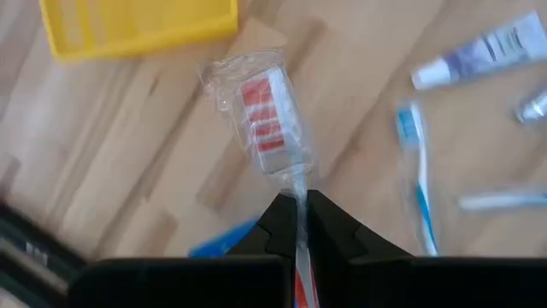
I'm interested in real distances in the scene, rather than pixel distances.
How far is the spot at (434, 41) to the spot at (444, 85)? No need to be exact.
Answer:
4 centimetres
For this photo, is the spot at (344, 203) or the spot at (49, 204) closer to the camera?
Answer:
the spot at (344, 203)
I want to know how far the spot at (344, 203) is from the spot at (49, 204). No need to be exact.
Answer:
31 centimetres
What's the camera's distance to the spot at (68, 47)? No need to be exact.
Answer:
22 centimetres
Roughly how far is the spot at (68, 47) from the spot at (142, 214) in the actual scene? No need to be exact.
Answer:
16 centimetres
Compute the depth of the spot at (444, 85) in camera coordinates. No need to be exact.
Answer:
23 centimetres
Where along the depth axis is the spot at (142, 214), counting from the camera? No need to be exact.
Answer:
28 centimetres
